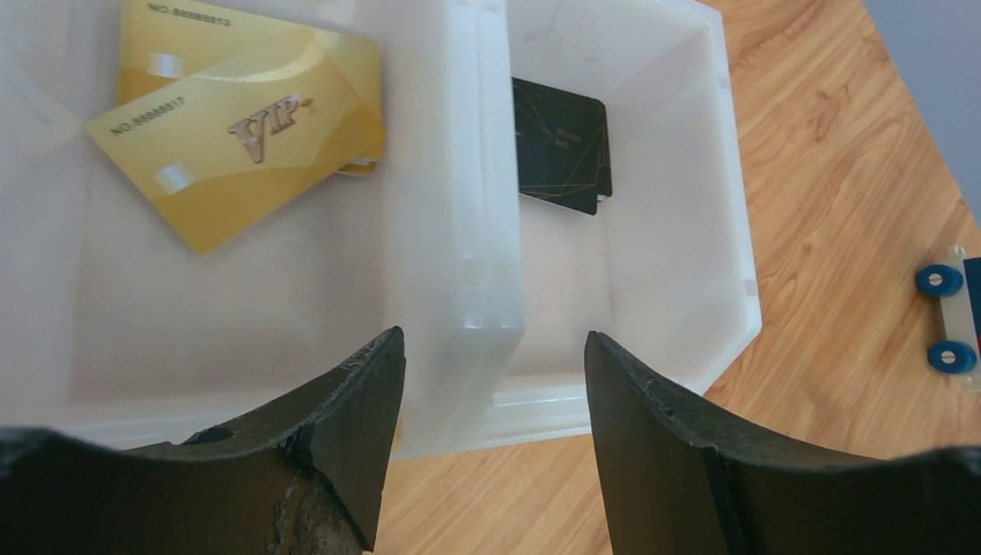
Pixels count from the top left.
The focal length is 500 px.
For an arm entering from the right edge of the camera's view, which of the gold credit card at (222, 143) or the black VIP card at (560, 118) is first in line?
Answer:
the black VIP card
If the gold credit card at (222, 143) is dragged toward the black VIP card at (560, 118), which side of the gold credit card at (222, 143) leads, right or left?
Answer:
right
